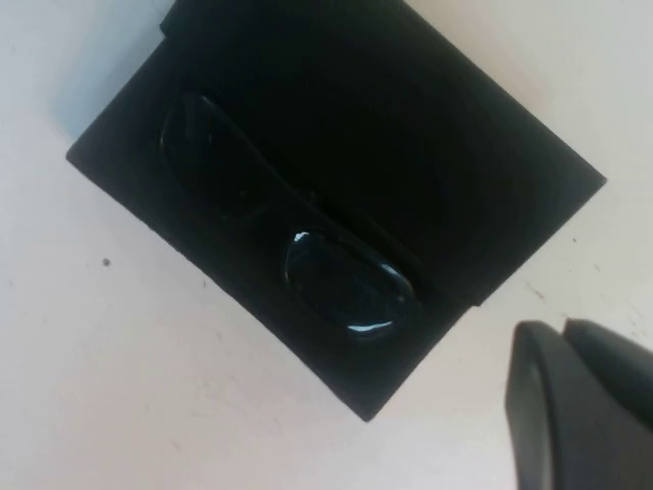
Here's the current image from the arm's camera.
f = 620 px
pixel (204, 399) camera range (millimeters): 290
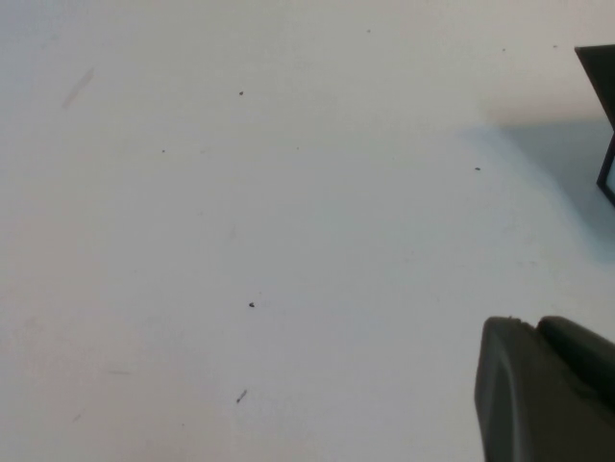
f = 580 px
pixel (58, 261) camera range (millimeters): 355
